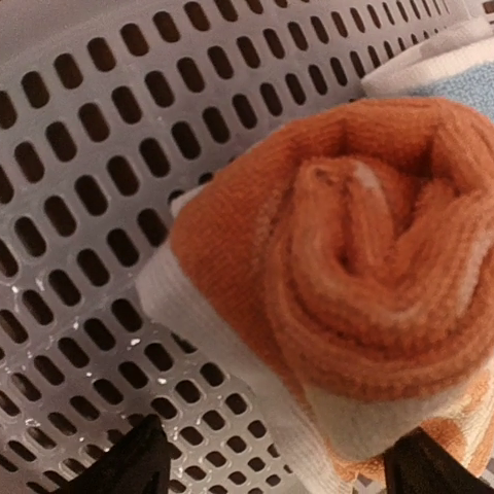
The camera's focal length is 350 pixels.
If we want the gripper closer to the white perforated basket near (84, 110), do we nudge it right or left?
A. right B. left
B. left

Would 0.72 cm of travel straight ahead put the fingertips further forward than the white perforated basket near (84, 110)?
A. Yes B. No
B. No

